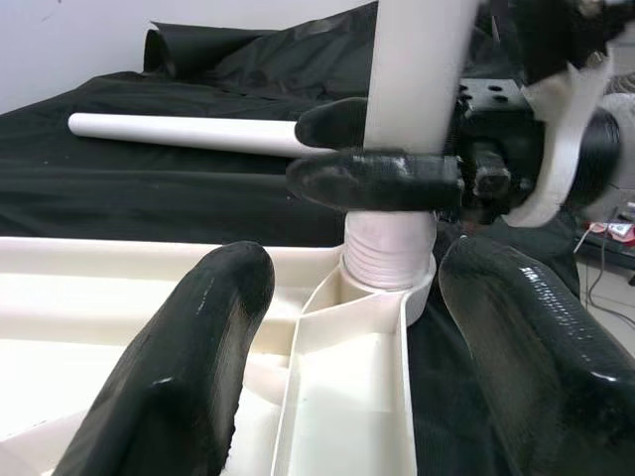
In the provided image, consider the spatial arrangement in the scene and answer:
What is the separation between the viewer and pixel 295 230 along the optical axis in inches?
11.39

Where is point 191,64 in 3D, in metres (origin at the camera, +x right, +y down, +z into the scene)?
(-0.162, -0.207, 0.494)

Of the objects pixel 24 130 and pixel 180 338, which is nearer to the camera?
pixel 180 338

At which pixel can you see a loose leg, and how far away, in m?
[178, 131], 0.345 m

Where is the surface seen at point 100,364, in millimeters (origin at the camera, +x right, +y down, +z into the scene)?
(-110, 64, 198)

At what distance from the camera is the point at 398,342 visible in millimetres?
194

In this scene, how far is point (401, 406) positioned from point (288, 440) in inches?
1.91

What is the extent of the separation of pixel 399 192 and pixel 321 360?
0.088 meters

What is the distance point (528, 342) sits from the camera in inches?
2.57

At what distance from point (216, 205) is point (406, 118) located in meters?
0.173

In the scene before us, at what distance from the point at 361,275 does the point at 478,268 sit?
0.130m

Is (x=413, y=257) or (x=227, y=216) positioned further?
(x=227, y=216)

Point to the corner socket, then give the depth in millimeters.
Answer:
(382, 297), 200 millimeters

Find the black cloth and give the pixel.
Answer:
(148,198)

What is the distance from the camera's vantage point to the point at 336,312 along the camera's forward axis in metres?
0.194

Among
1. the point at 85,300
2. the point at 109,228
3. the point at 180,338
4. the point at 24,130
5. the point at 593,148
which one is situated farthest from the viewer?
the point at 24,130

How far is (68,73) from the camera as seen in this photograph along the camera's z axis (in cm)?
48.4

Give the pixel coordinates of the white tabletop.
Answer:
(338,397)

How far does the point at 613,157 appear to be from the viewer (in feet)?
0.549

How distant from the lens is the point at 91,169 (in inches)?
13.62

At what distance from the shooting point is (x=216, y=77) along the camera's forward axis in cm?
50.9
